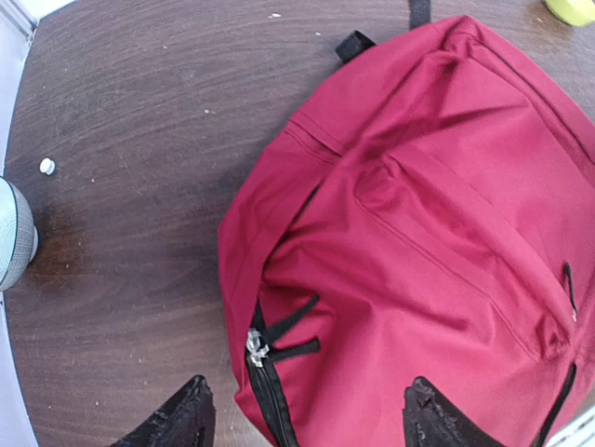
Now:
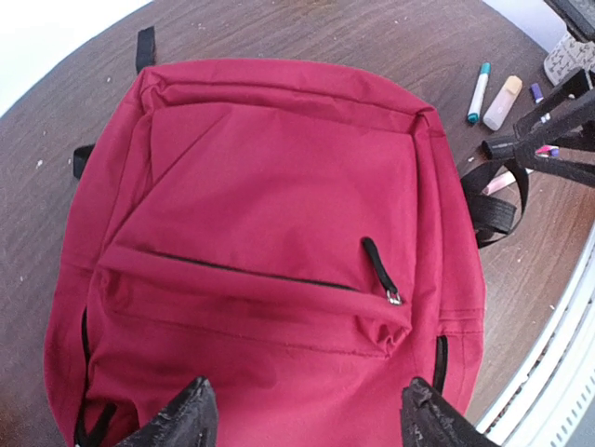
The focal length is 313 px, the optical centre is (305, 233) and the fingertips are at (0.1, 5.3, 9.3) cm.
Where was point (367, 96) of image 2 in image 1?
out of view
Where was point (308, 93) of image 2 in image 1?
[567, 129]
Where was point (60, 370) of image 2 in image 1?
[245, 231]
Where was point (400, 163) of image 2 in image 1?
out of view
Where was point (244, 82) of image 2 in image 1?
[535, 87]
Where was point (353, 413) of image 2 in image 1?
[504, 393]
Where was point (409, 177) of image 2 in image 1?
out of view
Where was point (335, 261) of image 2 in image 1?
[551, 267]
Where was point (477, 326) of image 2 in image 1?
[594, 368]
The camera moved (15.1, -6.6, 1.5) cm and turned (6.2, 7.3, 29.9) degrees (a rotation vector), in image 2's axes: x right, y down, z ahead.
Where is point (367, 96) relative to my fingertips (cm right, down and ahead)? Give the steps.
Match in image 1: out of view, so can't triangulate
Depth ≈ 26.0 cm
Right of the camera ≈ 5.6 cm
Down from the camera ≈ -12.3 cm
From the fingertips = (right, down, depth) - fingertips = (5.6, -12.3, 26.0) - (0.1, 5.3, 9.3) = (5.5, -17.6, 16.7) cm
Is that point where the fingertips would close? no
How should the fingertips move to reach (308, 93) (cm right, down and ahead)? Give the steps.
Match in image 1: (567, 129)
Lens distortion: too large to triangulate
Depth ≈ 25.6 cm
Right of the camera ≈ 0.2 cm
Down from the camera ≈ -12.2 cm
From the fingertips = (right, down, depth) - fingertips = (0.2, -12.2, 25.6) - (0.1, 5.3, 9.3) = (0.1, -17.5, 16.3) cm
Is that point where the fingertips would close? no
